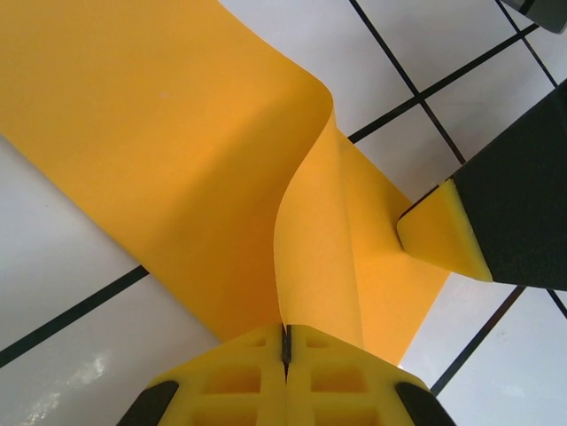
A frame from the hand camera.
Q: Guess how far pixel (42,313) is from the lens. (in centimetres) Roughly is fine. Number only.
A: 10
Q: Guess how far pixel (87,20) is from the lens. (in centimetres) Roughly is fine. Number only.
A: 12
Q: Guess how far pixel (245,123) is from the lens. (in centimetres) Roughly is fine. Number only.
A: 14
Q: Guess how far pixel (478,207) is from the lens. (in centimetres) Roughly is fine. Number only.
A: 11
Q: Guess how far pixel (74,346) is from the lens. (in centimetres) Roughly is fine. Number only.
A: 10
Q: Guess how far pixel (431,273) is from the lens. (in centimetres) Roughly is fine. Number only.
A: 15
